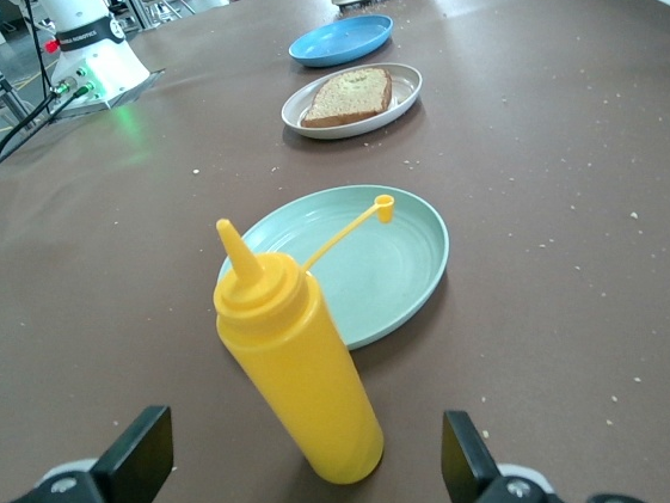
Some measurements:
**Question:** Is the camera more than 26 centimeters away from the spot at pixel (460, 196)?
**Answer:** yes

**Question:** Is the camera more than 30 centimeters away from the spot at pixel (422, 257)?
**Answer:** yes

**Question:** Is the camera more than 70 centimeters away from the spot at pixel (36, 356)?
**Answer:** no

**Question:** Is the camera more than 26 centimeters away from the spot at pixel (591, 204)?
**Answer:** yes

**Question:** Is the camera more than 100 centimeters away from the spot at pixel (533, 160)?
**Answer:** no

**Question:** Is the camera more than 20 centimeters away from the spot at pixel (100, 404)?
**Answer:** yes

